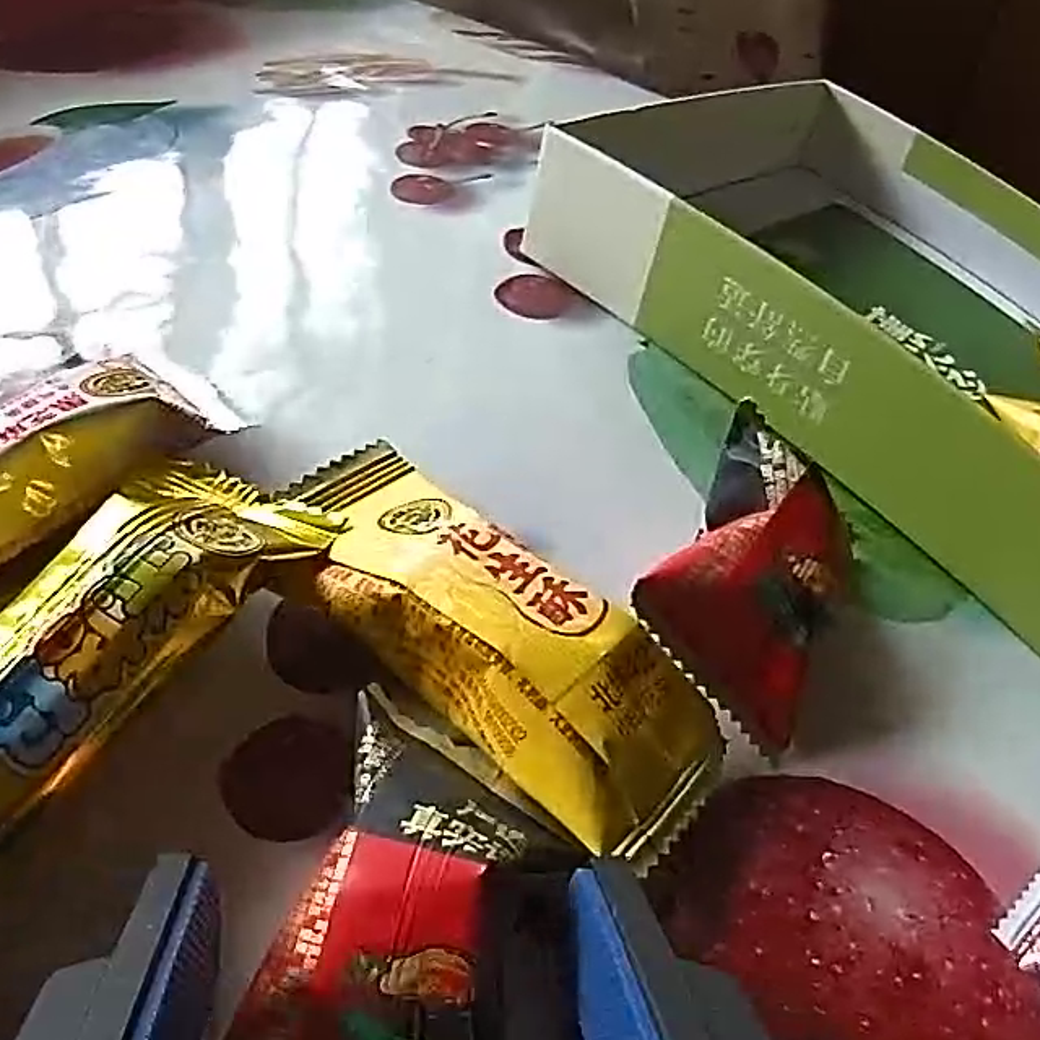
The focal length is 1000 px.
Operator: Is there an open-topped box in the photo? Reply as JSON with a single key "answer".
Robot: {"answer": "yes"}
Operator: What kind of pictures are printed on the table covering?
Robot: Fruit, including cherries
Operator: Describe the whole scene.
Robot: Several wrapped snacks in yellow, red and black packaging lie on a glossy table covering printed with fruit. A green and white open box sits on the right, and bright light reflects off the surface on the left. Two grey and blue gripper jaws reach in from the bottom edge.
Operator: Which one is closer up, the gold peanut-crisp packet near x=522, y=645 or the red wrapper near x=392, y=1035?
Robot: red wrapper
Operator: Does the gold peanut-crisp packet near x=522, y=645 fit in 2 centimeters of space side to side?
Robot: No
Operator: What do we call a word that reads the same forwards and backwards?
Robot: It is called a palindrome.
